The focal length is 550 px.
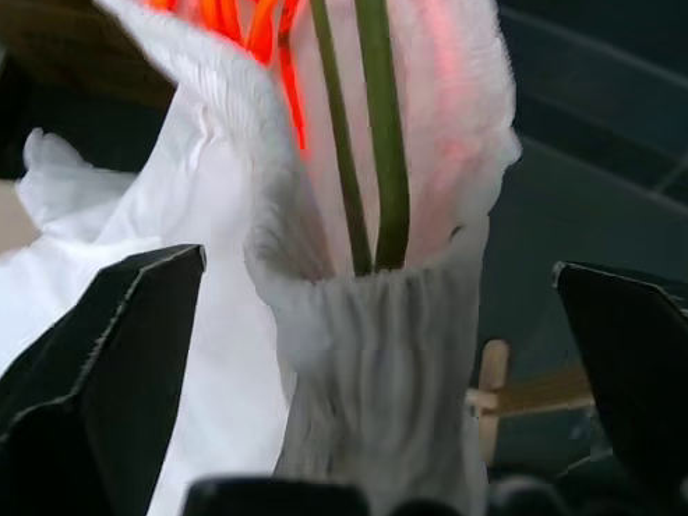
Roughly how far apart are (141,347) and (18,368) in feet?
0.047

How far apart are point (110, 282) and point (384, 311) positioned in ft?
0.125

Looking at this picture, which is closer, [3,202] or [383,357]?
[383,357]

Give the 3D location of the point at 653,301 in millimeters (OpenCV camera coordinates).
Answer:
(43, 6, 77)

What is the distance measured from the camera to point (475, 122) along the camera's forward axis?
0.099 m

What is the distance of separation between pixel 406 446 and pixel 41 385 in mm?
47

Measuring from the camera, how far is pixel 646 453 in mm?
76

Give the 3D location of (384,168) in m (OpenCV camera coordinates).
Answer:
(0.007, -0.015, 0.091)

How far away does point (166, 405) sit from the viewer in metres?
0.081

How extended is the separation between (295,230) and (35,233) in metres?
0.253

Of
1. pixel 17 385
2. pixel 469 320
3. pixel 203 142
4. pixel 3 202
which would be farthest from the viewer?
pixel 3 202

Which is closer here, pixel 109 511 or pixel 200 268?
pixel 109 511

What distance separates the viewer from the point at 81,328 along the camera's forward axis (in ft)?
0.222

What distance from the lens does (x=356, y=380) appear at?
0.255 ft

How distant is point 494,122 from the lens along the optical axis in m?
0.098

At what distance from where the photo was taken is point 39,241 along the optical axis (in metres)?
0.255

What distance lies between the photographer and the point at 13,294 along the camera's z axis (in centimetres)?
26.5

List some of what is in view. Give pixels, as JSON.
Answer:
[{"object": "wire hanger", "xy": [371, 84]}]
